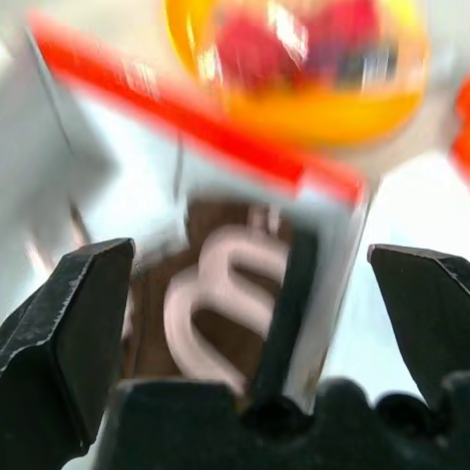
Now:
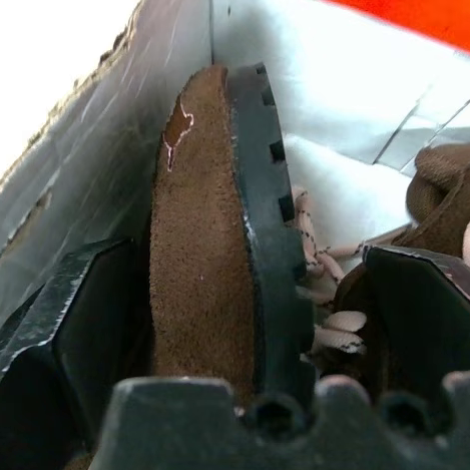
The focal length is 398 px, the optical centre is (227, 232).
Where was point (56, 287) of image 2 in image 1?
on the gripper
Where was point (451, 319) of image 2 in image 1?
on the gripper
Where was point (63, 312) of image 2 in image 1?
on the gripper
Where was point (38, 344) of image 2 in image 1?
on the gripper
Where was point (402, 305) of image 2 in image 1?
on the gripper
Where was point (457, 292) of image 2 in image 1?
on the gripper
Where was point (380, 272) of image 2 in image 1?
on the gripper
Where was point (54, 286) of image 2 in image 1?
on the gripper
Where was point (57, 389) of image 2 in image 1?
on the gripper
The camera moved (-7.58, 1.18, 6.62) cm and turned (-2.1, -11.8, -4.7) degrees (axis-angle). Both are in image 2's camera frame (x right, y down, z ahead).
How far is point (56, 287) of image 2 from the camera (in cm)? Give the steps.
Match in image 1: it moves with the camera, so can't triangulate
Depth ≈ 6.7 cm
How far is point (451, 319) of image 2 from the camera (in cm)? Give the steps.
Match in image 1: it moves with the camera, so can't triangulate
Depth ≈ 7.0 cm
